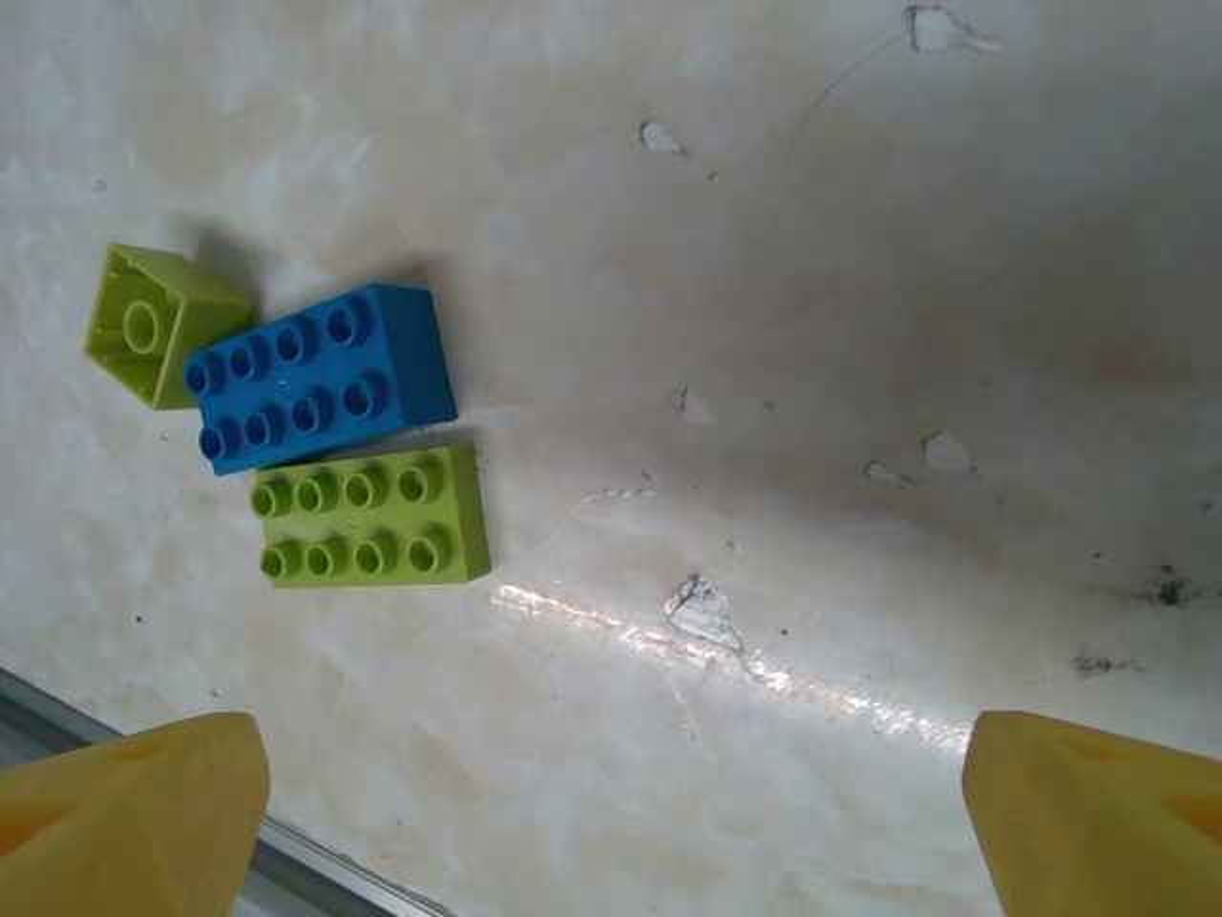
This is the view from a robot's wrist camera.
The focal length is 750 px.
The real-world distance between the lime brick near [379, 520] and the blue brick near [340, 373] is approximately 36 mm.
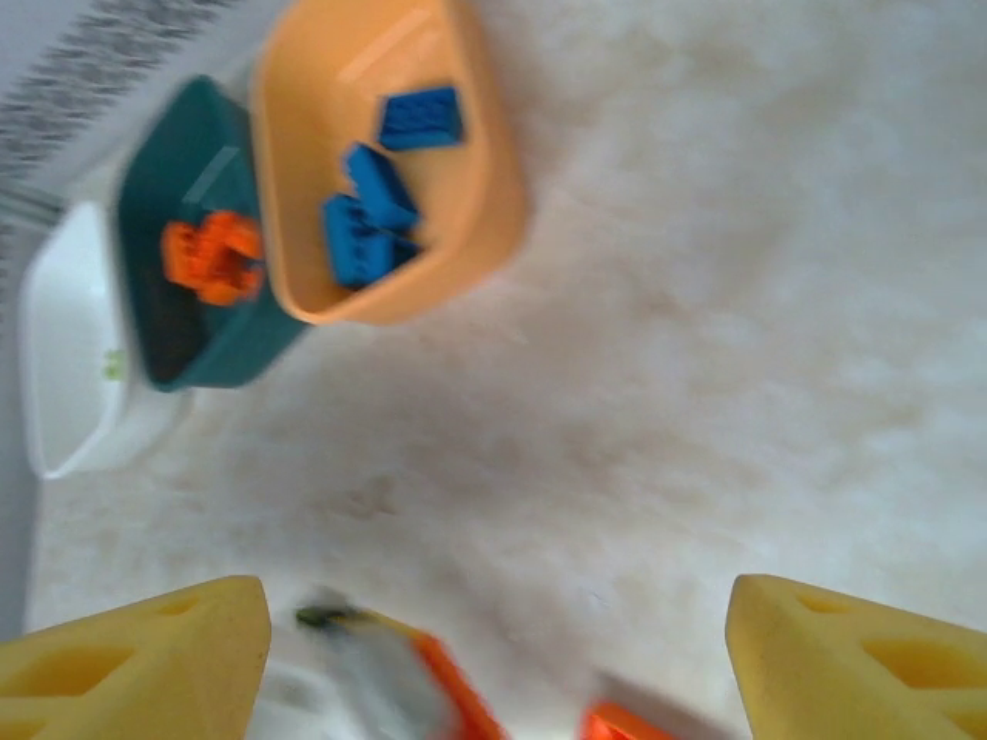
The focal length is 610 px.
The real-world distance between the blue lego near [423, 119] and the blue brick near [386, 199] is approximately 60 mm.
